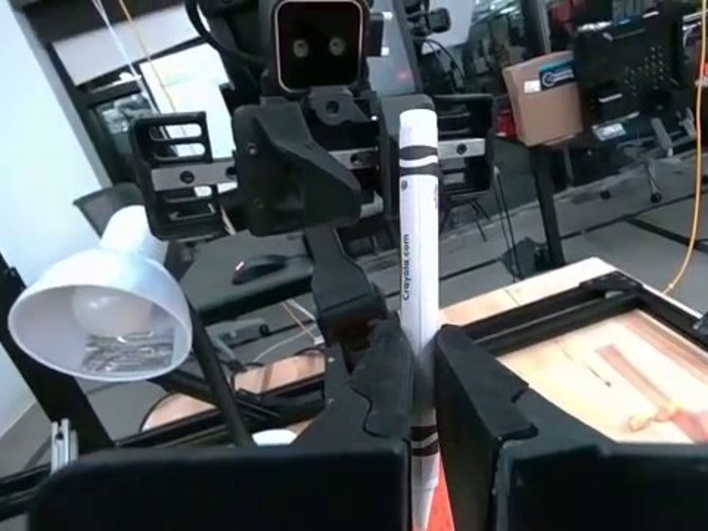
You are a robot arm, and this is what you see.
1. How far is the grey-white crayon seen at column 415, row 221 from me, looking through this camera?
98 millimeters
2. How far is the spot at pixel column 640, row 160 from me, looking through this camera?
3351 millimeters
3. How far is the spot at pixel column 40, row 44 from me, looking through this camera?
3124 millimeters
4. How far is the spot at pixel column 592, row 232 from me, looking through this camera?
2985 millimeters
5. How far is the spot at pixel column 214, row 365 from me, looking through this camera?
521 millimeters
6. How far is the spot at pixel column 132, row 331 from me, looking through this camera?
417 millimeters
